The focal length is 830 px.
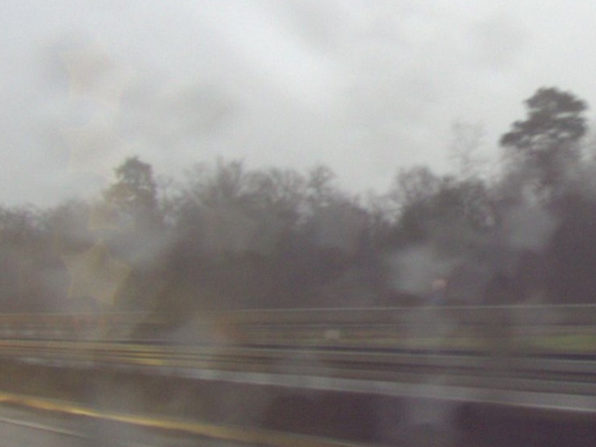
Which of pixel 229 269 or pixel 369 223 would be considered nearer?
pixel 229 269

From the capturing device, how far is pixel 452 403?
944cm

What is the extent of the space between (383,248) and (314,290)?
308 inches

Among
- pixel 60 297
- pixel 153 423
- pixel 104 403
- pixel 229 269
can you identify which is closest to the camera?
pixel 153 423

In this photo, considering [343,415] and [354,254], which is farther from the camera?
[354,254]

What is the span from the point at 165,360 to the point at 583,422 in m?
7.14

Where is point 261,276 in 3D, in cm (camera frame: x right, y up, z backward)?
(-232, -355, -5810)

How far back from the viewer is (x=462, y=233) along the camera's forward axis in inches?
2048

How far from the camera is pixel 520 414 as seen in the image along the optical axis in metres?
8.49

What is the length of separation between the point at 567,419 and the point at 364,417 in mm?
2441

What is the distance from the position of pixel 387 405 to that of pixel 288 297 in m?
52.1

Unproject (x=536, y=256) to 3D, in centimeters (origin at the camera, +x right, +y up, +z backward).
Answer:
(1668, -212, -5703)

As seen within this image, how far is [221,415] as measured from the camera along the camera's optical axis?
10.4m

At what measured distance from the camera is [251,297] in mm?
59679

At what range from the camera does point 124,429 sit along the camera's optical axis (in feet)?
38.9

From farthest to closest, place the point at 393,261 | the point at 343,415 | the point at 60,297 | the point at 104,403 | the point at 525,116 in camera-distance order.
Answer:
1. the point at 60,297
2. the point at 393,261
3. the point at 104,403
4. the point at 343,415
5. the point at 525,116

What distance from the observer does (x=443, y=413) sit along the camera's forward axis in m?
9.29

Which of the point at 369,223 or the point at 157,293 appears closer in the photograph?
the point at 369,223

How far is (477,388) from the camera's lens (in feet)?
26.5

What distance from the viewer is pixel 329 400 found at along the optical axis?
10676mm

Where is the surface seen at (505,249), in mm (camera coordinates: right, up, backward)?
(17358, -1974, -68569)

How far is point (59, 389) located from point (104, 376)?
2.65 feet

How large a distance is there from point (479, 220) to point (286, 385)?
149ft
